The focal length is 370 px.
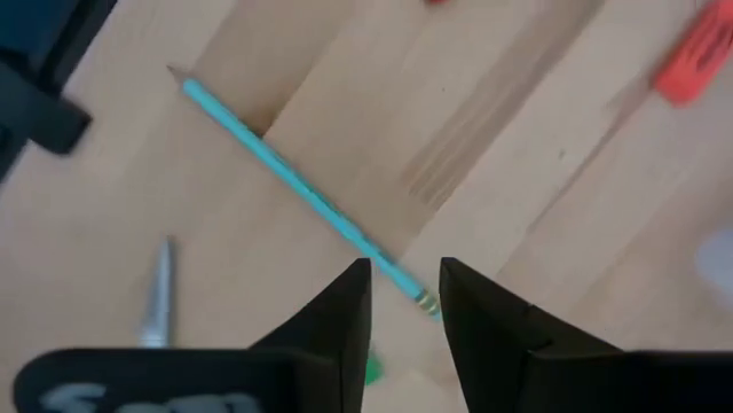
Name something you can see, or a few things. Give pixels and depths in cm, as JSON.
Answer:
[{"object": "teal pencil", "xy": [300, 185], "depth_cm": 18.9}]

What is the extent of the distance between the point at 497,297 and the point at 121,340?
0.215 metres

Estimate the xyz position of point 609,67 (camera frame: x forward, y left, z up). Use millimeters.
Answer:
(185, -123, 71)

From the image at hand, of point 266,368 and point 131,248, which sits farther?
point 131,248

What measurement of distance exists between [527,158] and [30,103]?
0.809 feet

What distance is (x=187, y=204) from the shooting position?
193 millimetres

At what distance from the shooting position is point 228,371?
0.114 feet

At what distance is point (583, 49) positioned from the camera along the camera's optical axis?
18.4cm

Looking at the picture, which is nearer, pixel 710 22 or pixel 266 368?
pixel 266 368

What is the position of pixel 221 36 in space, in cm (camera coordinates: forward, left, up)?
(17.9, 7.1, 8.3)

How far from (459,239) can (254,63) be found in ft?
0.454

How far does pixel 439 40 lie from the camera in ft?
0.596

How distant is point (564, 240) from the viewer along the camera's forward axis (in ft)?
0.660

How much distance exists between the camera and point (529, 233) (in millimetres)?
200

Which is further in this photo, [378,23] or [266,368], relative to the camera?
[378,23]

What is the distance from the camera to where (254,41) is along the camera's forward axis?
0.180 m

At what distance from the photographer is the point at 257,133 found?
18.8 cm

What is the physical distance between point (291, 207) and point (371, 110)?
2.55 inches
